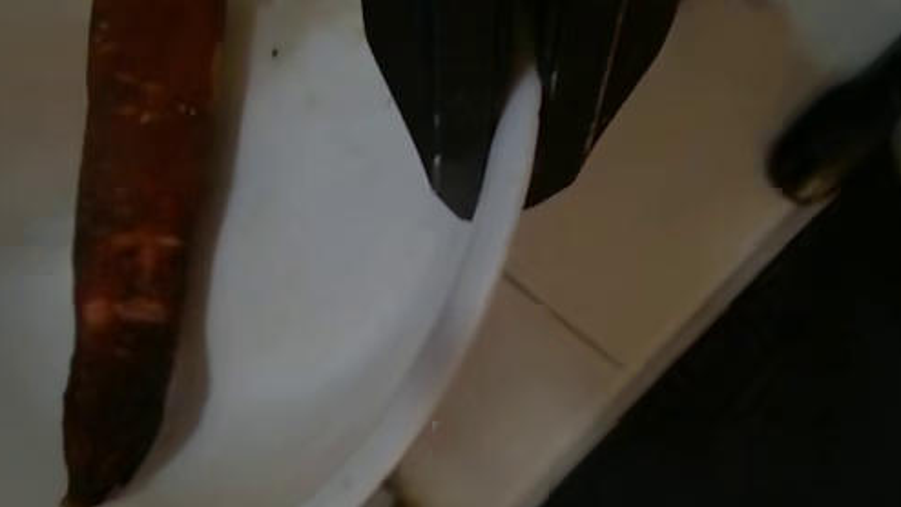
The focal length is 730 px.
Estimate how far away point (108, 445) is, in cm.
13.5
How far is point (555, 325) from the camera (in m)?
0.722
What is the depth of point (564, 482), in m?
0.764
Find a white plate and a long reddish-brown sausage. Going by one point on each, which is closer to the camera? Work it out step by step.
White plate: at (349, 285), depth ≈ 12.7 cm
Long reddish-brown sausage: at (137, 30), depth ≈ 15.3 cm
Compare the depths: 12.7 < 15.3
Answer: white plate
